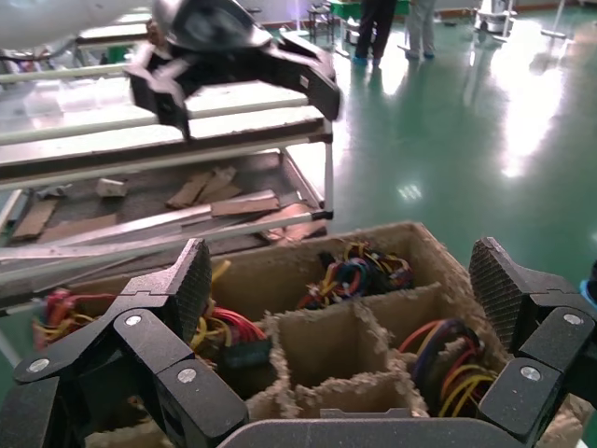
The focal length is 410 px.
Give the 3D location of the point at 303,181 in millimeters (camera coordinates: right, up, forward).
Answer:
(21, 156, 1503)

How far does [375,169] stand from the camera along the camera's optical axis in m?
2.558

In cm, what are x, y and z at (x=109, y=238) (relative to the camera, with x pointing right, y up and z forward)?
(-61.5, -4.7, 134.3)

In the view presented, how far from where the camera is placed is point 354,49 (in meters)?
4.672

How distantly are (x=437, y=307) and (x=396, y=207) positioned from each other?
1824mm

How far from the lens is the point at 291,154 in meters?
1.595

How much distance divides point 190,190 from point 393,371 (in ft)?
4.456

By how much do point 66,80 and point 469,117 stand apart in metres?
2.819

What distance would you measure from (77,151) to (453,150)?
237.0 centimetres

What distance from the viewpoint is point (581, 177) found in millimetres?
2381

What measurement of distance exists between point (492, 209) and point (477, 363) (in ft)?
6.626

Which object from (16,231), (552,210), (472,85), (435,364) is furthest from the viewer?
(472,85)

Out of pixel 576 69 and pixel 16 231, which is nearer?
pixel 16 231

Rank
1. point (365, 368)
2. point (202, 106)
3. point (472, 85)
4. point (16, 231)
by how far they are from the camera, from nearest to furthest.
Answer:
point (365, 368) < point (202, 106) < point (16, 231) < point (472, 85)

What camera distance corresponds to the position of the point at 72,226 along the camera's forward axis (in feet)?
4.598

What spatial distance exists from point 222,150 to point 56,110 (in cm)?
56.2

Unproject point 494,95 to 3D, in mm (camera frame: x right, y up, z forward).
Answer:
(1768, 1154, 3596)

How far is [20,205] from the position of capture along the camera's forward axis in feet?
4.966

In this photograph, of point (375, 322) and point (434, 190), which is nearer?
point (375, 322)

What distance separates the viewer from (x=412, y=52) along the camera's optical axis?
4896mm

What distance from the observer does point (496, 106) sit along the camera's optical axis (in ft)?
11.056

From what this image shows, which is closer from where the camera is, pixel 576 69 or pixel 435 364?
pixel 435 364

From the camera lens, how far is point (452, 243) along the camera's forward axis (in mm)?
1930
